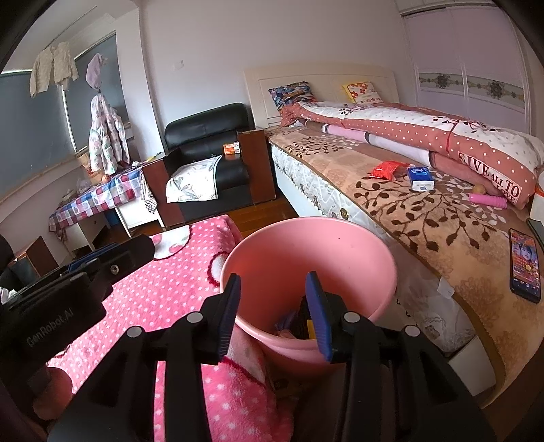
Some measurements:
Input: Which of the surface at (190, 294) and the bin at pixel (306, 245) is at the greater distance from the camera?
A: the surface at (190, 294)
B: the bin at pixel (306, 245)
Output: B: the bin at pixel (306, 245)
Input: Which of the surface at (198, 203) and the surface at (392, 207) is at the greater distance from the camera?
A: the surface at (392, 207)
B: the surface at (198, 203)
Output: B: the surface at (198, 203)
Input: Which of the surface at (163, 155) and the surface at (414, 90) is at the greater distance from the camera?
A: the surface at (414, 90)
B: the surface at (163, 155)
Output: A: the surface at (414, 90)
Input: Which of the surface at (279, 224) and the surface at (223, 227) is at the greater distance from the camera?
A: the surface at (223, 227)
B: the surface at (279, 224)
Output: A: the surface at (223, 227)
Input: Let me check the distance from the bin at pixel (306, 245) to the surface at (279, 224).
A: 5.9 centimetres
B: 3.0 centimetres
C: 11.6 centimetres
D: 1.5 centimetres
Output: A: 5.9 centimetres
